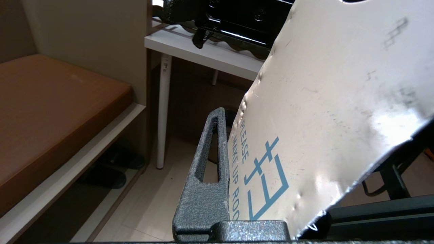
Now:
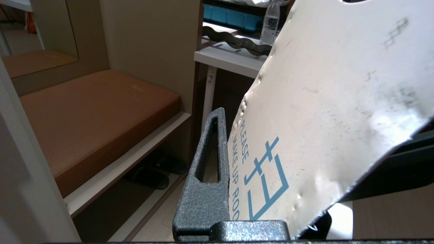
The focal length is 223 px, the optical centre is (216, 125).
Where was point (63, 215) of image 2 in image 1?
out of view
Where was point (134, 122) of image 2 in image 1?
[77, 123]
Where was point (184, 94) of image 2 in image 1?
[135, 83]
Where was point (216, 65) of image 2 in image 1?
[172, 54]
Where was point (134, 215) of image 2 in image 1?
[88, 221]
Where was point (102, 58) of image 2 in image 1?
[25, 41]
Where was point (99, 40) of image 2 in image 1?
[17, 17]
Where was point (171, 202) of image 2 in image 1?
[130, 200]
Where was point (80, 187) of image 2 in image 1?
[11, 211]
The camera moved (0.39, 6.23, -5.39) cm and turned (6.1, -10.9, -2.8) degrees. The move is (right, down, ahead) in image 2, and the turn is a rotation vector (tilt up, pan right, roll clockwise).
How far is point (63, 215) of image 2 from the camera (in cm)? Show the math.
Same point in image 1: out of view, so can't triangulate
Depth by eye ≈ 44.3 cm
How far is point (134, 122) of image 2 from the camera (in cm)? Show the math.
Same point in image 1: (77, 123)
Lens distortion: small
With the camera's turn undone = (77, 123) rotated by (-6.1, 10.9, 2.8) degrees = (130, 141)
Shift in y = 141 − 122 = 19 px
Pixels from centre = 141 − 125 = 16 px
Depth = (focal length × move down − pixels from centre × move ahead) / shift = (223 × 6.23 − 16 × (-5.39)) / 19 = (1389.29 − (-86.24)) / 19 = 1475.53 / 19 = 77.7 cm
